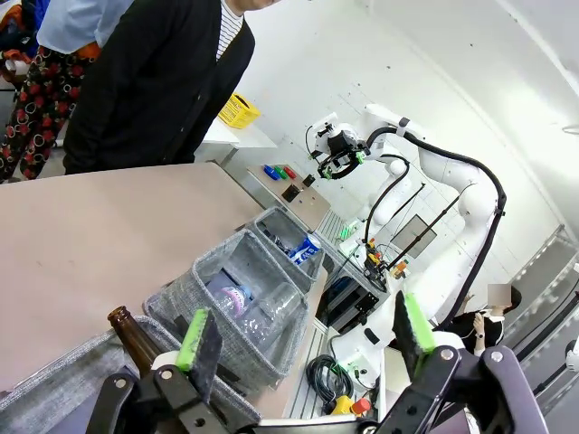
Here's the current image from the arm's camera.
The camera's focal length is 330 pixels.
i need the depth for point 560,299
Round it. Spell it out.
Two hundred twenty-nine centimetres.
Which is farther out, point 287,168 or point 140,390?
Point 287,168.
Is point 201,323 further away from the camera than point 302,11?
No.
